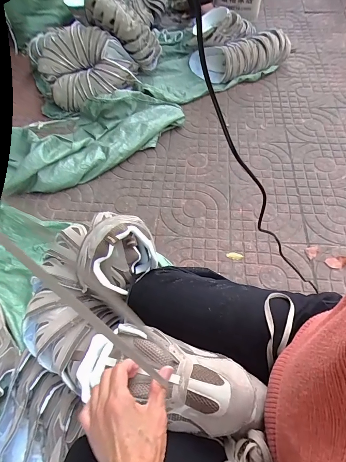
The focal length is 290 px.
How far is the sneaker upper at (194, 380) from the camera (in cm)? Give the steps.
Edge pixels: (85, 354), (262, 412)
Physical size ≈ 26.5 cm
Apparent size = sqrt((262 - 85)^2 + (412 - 354)^2) = 186 px
Depth = focal length * physical size / apparent size = 290 * 26.5 / 186 = 41.3 cm
